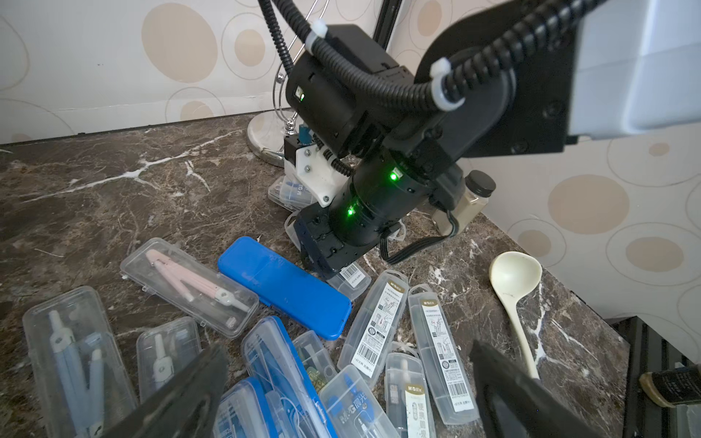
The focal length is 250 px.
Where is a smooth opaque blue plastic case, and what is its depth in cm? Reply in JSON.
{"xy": [288, 289], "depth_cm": 27.5}
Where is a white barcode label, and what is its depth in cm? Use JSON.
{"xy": [454, 376], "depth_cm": 26.6}
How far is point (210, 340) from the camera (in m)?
0.24
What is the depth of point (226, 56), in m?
0.44
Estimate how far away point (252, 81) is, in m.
0.49
